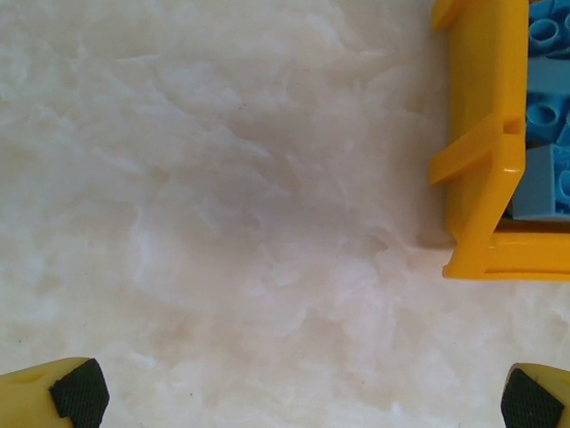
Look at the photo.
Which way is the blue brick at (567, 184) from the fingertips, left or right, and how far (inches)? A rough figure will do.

Right 5 in

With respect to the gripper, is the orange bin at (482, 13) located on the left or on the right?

Right

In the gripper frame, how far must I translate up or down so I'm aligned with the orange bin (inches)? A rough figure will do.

Up 3 in

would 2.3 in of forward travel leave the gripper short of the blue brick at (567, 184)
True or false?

True

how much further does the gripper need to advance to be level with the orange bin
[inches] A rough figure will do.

5 in

